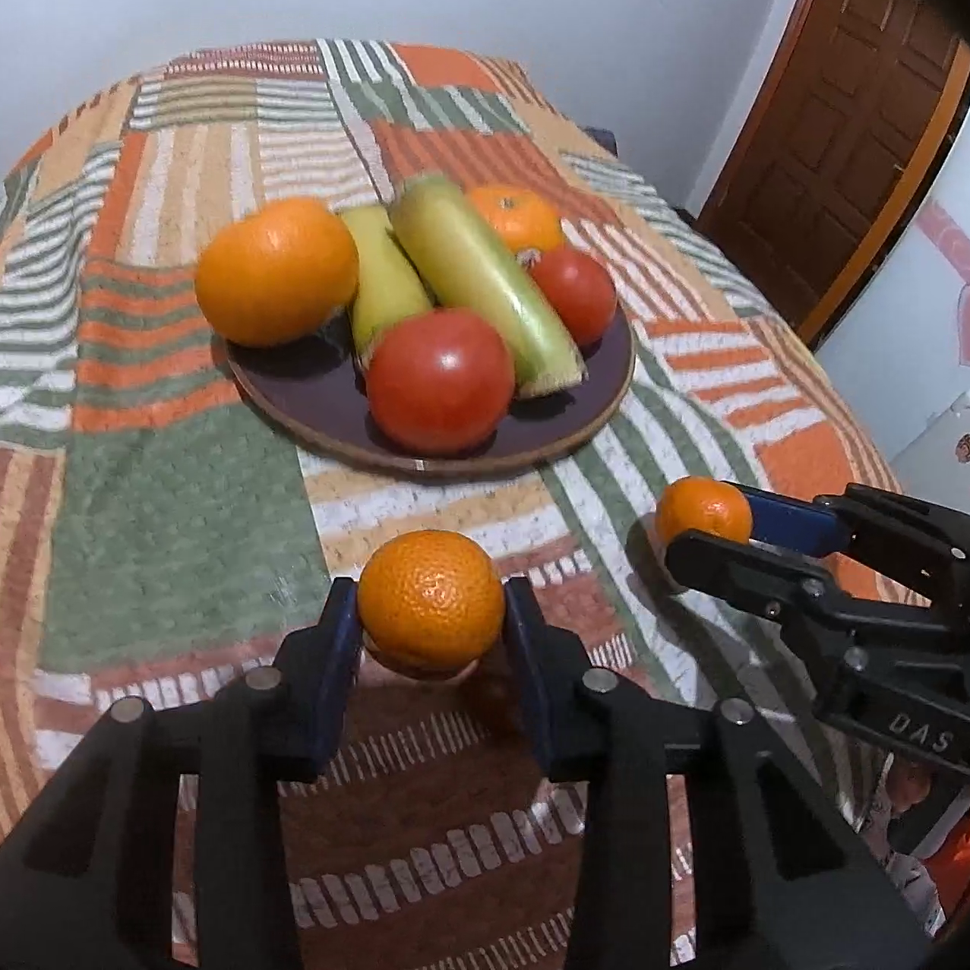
Please say whether the red tomato-like fruit near (439, 378) is too wide for gripper fingers that open to 120 millimetres.
Answer: nope
I need the red tomato-like fruit near (439, 378) at the large orange near (274, 272). Do I move it left or right in the picture?
Answer: left
Imagine someone sliding the dark round plate near (308, 385) over to the yellow cut banana-like fruit near (456, 251). Right or left, in the image?
Answer: right
